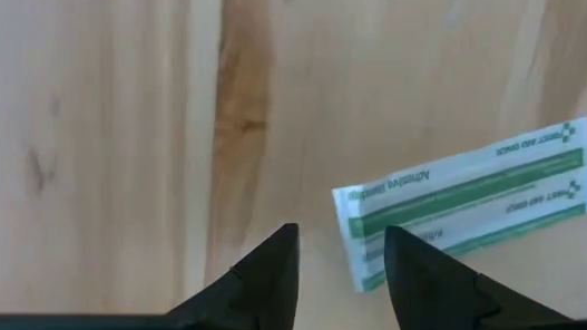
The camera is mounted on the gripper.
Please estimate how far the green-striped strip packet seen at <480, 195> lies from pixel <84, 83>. ~4.8 inches
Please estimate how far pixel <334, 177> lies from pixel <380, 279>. ~1.5 inches
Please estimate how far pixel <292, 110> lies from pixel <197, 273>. ~2.3 inches
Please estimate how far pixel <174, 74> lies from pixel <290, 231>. ~2.1 inches
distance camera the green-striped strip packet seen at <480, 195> ~4.4 inches
